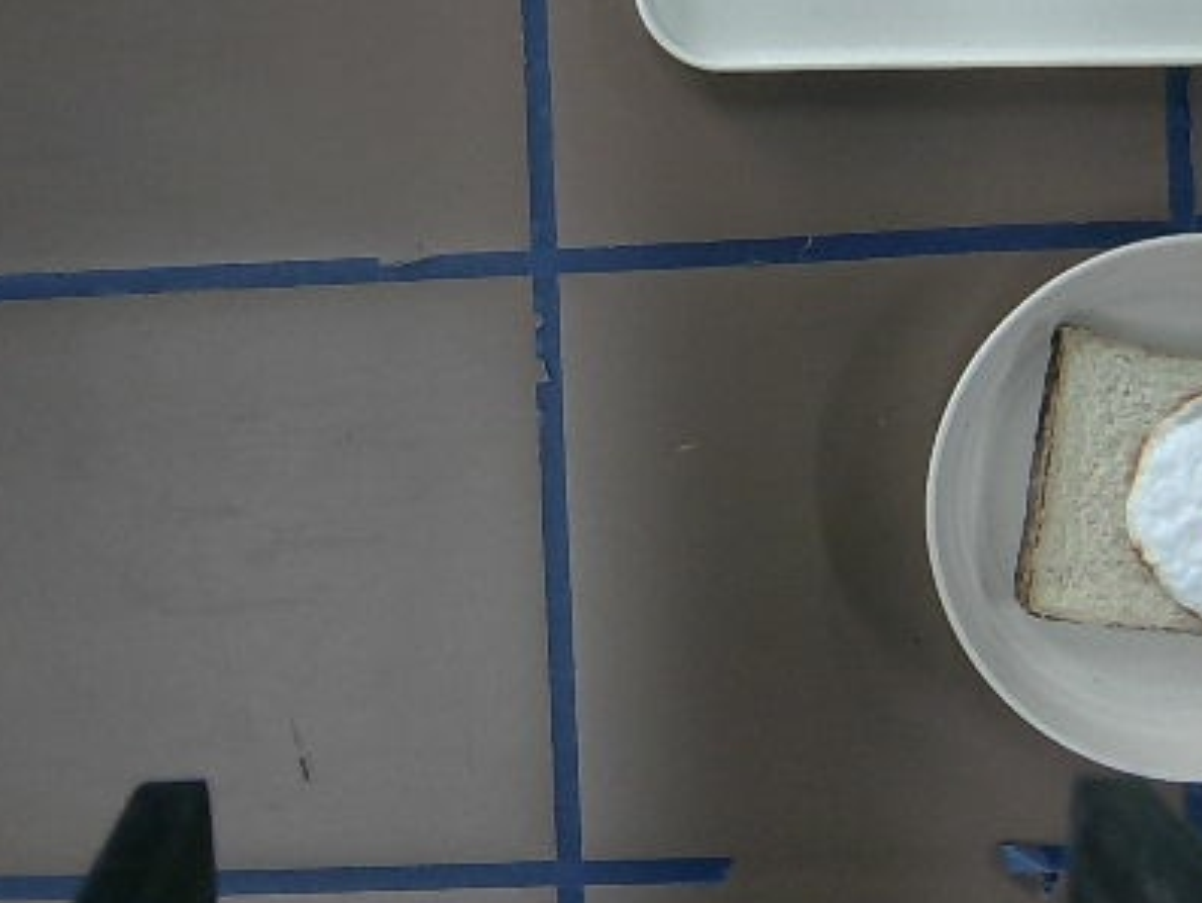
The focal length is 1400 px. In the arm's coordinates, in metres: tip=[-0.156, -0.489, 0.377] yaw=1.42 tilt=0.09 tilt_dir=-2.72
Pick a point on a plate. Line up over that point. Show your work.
Plate: at (1167, 707)
Spot straight below the gripper: (602, 430)
Gap right in the picture ≈ 0.210 m
Gap up in the picture ≈ -0.104 m
Picture right, in the arm's axes = (cos(yaw), sin(yaw)) = (cos(1.42), sin(1.42)) = (0.150, 0.989)
Picture up, in the arm's axes = (-sin(yaw), cos(yaw)) = (-0.989, 0.150)
Move = gap right × picture right + gap up × picture up = 0.210 × (0.150, 0.989) + (-0.104) × (-0.989, 0.150) = (0.134, 0.192) m
Target = tip + move = (-0.156, -0.489) + (0.134, 0.192) = (-0.022, -0.297) m
Length of the move = √(0.134² + 0.192²) = 0.234 m
Lined up already (within 0.02 m)? 0.234 ≥ 0.02, so no
